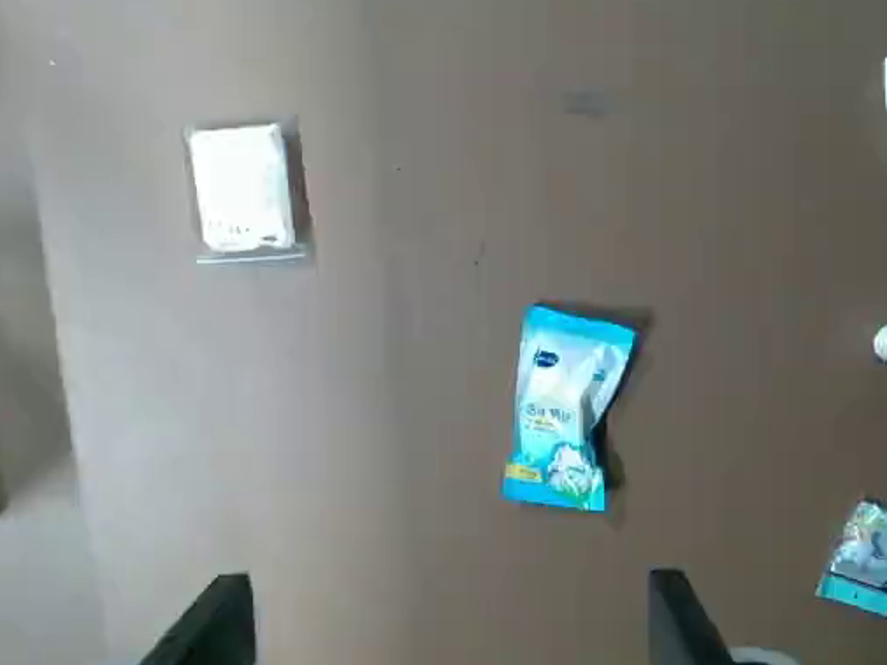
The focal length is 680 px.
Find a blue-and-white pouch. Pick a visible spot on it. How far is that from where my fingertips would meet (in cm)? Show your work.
Where the fingertips would meet: pixel (456, 579), depth ≈ 15.6 cm
Blue-and-white pouch: pixel (566, 407), depth ≈ 58.9 cm
Ahead = object depth - fingertip depth = 58.9 - 15.6 = 43.3 cm
Right of the fingertips ≈ 7.1 cm
Down from the fingertips ≈ 0.3 cm
Straight-line distance = √(ahead² + right² + down²) = √(43.3² + 7.1² + 0.3²) = 43.9 cm
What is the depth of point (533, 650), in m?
0.644
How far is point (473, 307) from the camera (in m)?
0.590
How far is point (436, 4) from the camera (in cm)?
54.8
